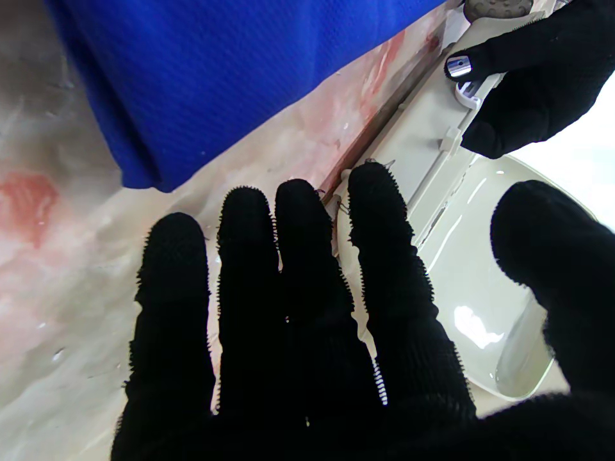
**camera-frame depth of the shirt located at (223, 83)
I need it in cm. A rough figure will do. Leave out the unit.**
8

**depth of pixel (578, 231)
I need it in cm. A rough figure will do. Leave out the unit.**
7

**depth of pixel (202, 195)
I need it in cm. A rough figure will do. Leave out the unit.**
16

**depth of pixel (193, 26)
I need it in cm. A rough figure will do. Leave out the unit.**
7

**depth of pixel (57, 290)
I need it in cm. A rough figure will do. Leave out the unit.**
13

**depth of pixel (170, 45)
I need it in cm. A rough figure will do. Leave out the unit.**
7

